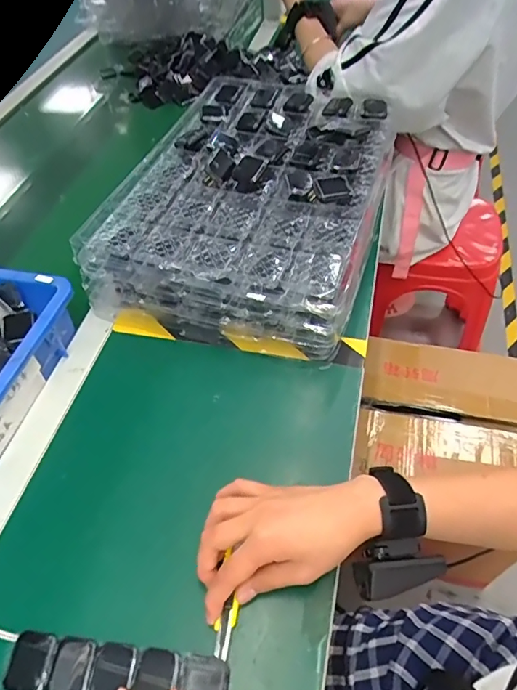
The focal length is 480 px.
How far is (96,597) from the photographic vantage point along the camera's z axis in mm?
394

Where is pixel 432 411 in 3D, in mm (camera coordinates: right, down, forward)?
(301, 115, 826)

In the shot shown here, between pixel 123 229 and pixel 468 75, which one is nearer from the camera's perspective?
pixel 123 229

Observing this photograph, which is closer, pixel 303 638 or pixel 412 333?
pixel 303 638

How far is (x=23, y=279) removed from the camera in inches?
21.10

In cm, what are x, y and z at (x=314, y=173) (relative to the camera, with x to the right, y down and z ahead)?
(7.3, -22.4, 62.1)

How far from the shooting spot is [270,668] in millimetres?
358

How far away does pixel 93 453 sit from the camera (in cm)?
48.2

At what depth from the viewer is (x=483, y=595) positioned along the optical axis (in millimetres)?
1011

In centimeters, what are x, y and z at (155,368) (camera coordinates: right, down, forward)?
(-11.4, 2.6, 53.0)

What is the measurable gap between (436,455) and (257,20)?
3.786ft

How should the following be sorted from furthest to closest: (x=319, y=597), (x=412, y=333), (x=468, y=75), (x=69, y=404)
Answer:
1. (x=412, y=333)
2. (x=468, y=75)
3. (x=69, y=404)
4. (x=319, y=597)

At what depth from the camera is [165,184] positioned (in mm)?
621

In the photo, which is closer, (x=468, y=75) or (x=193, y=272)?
(x=193, y=272)

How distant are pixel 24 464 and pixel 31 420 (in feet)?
0.15

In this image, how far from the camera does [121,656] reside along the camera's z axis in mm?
365

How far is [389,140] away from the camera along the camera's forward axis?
706 mm

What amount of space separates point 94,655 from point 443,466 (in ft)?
1.91

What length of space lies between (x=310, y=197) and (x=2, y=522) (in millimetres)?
472

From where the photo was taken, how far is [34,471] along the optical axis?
1.533 ft

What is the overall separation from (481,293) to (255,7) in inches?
36.25

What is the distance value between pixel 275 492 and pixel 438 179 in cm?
74.6

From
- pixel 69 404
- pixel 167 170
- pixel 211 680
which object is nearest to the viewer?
pixel 211 680
